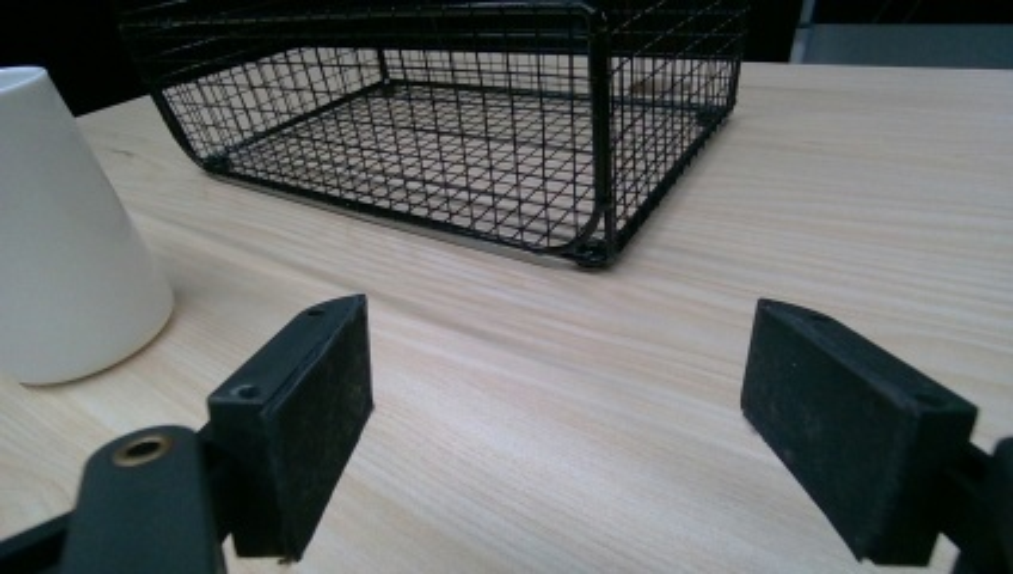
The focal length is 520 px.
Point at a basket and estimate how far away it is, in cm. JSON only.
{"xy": [500, 123], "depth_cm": 38.9}
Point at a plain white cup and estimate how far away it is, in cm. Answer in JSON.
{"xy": [87, 292], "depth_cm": 19.0}
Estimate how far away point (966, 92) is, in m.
0.35
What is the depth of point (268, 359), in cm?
7.1
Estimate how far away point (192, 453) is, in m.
0.06
